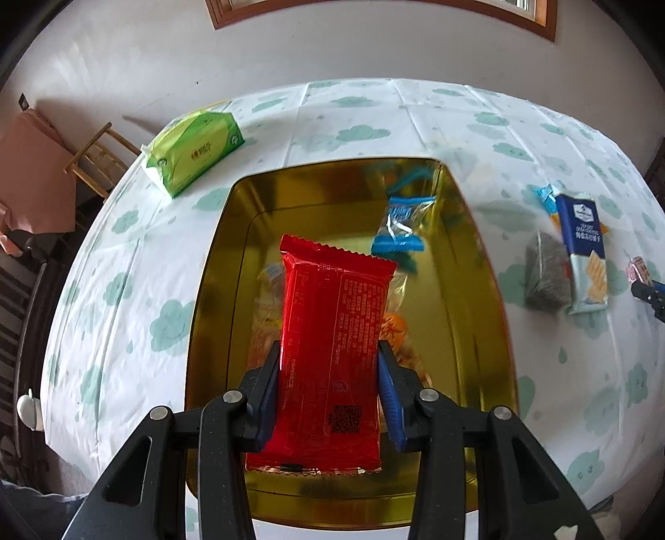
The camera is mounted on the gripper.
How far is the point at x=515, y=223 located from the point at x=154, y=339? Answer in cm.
Approx. 35.5 centimeters.
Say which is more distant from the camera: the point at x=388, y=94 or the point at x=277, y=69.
The point at x=277, y=69.
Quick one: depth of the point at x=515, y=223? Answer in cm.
Approx. 19.6 centimeters.
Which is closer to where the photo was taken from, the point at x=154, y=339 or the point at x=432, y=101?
The point at x=154, y=339.
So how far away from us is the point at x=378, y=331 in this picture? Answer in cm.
Approx. 10.9 centimeters.
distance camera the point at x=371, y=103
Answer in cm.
Approx. 33.1 centimeters.
